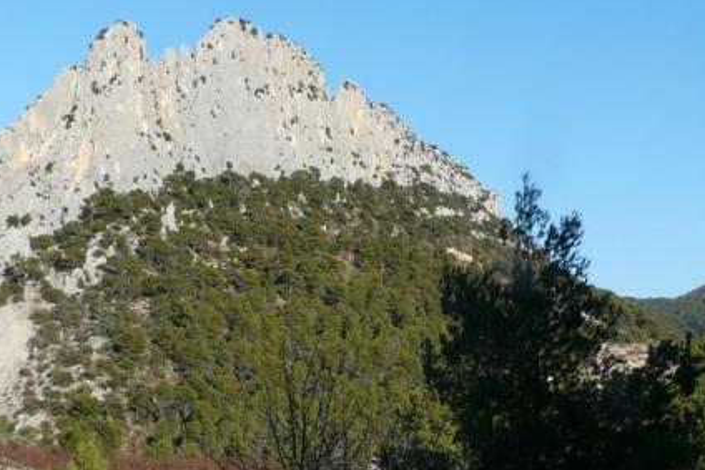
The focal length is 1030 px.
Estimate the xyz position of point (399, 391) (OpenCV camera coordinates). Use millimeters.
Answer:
(3130, 10021, 66146)

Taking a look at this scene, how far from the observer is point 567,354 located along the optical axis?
1841cm

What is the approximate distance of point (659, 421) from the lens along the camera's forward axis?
18625 mm

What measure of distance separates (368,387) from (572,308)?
4272mm

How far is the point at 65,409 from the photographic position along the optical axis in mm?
72564

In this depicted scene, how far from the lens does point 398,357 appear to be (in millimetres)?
77097

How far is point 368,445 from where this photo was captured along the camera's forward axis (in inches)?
481

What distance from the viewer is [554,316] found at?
1851cm

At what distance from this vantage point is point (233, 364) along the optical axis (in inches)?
3035

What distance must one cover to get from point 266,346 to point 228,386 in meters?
3.93

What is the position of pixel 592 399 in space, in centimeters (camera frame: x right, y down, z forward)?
(435, 298, 1832)

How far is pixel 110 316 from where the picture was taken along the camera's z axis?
80841 millimetres

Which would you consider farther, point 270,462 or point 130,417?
point 130,417

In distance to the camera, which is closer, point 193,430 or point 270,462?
point 270,462

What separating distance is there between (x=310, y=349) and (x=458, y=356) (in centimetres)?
749

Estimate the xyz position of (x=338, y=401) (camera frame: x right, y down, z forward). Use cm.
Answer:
(-14, 189, 1177)

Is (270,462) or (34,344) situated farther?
(34,344)

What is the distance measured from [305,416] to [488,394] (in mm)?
8605

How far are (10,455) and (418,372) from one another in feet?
100

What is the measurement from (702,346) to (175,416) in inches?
1382

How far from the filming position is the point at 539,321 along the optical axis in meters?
18.3
